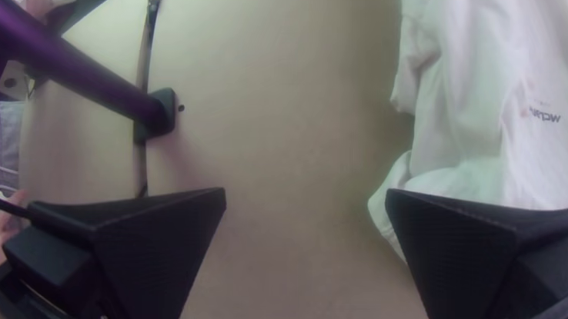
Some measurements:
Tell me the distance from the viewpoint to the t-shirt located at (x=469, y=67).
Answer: 12.9 cm
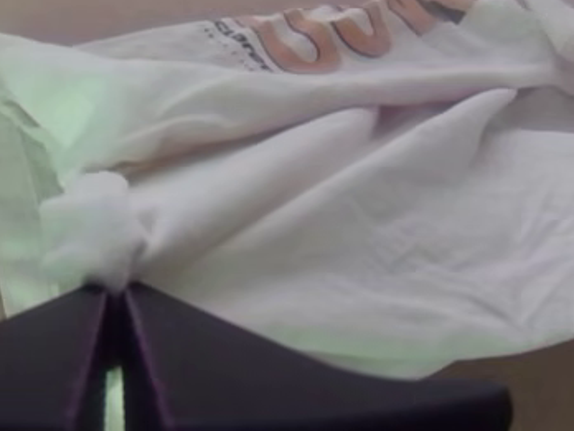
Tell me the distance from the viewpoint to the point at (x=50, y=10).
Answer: 34.9 cm
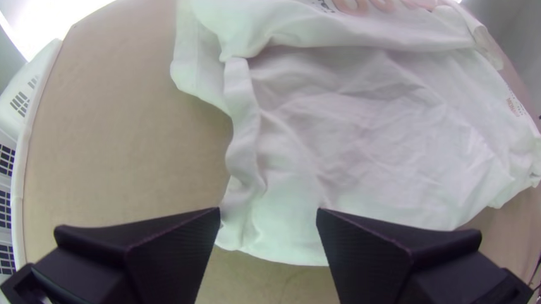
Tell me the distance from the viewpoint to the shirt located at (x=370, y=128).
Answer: 15.6 cm
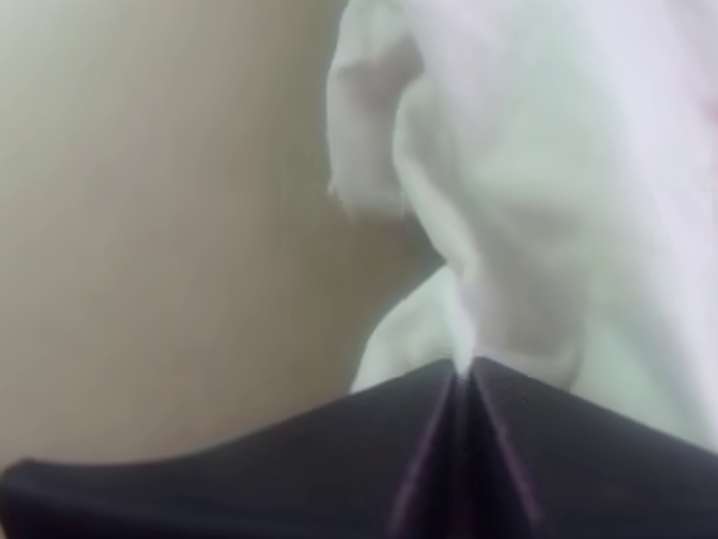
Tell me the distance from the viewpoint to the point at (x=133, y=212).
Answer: 21.1 cm
